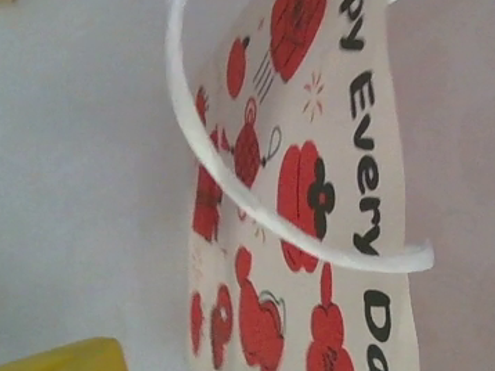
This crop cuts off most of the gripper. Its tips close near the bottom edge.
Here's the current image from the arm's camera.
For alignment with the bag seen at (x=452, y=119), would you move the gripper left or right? Hmm, right.
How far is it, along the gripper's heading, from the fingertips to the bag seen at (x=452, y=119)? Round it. 19 cm ahead.
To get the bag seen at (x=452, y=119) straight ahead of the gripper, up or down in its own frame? It's down.
